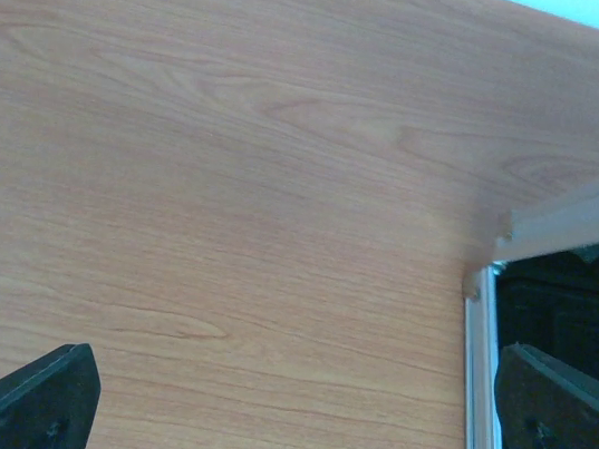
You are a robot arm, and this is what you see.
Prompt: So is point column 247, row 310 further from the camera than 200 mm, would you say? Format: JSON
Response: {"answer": true}

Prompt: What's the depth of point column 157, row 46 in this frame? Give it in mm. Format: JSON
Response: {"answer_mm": 333}

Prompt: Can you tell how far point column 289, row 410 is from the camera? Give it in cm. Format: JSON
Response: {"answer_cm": 26.0}

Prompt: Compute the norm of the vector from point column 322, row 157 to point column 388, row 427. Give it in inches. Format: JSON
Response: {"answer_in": 7.4}

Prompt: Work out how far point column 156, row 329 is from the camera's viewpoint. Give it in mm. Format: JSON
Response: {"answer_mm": 261}

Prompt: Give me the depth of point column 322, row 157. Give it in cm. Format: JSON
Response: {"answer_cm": 32.6}

